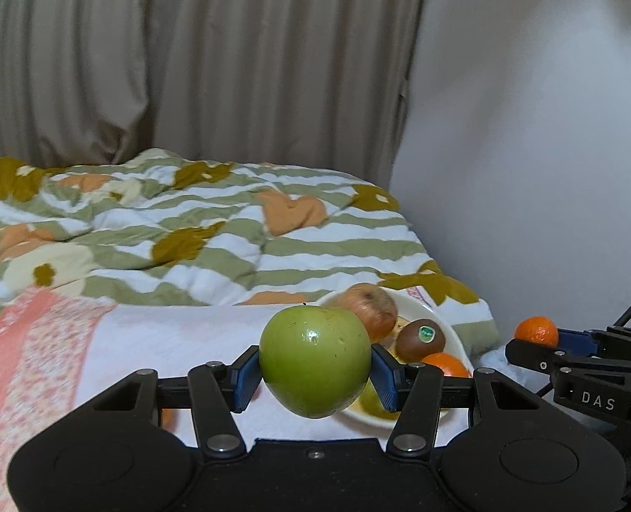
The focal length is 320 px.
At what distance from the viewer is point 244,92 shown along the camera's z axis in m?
1.21

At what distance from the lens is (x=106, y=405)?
2.84 inches

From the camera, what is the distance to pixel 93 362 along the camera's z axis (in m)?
0.28

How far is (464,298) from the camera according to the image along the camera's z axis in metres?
0.61

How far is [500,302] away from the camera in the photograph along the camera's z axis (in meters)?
0.80

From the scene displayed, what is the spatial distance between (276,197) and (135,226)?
1.399 feet

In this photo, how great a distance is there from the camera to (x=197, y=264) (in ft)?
2.13

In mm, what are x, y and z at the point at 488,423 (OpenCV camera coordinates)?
(42, 40, 60)

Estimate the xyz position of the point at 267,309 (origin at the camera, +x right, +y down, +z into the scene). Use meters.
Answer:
(-0.065, 0.072, 0.422)

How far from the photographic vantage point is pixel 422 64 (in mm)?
1083

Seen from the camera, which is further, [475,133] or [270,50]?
[270,50]

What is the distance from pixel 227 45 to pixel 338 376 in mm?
1362

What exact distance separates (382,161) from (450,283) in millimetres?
913

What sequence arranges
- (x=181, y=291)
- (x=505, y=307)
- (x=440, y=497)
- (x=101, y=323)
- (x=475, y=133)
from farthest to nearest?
(x=475, y=133) > (x=505, y=307) > (x=181, y=291) > (x=101, y=323) > (x=440, y=497)

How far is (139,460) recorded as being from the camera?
4.7 cm

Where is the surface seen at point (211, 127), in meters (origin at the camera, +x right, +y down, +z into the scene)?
(-0.458, -0.581, 1.278)

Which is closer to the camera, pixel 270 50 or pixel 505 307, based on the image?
pixel 505 307

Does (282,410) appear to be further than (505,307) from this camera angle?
No

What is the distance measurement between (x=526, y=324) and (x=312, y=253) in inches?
26.74

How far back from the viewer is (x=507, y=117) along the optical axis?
2.404 ft

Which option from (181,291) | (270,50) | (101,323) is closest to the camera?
(101,323)

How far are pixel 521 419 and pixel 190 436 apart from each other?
281mm

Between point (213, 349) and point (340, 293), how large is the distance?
16.8 centimetres
